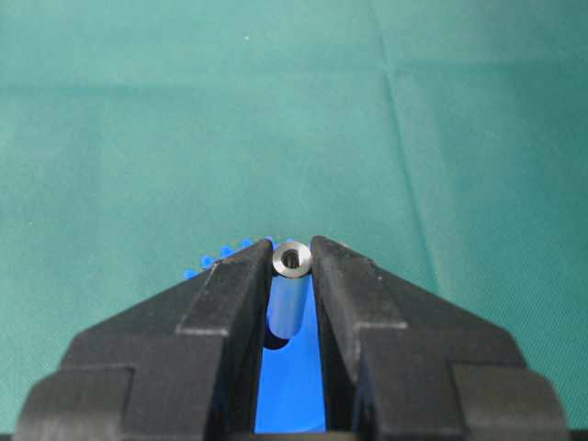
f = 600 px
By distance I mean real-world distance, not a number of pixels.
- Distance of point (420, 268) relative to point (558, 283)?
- 0.059 meters.
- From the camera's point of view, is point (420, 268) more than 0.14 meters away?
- Yes.
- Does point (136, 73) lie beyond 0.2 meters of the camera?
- Yes.
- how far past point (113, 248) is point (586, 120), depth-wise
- 0.041 meters.
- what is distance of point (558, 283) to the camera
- 0.252 meters.
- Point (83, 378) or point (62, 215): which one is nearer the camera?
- Point (83, 378).
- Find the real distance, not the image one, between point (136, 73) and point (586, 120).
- 0.216 meters.
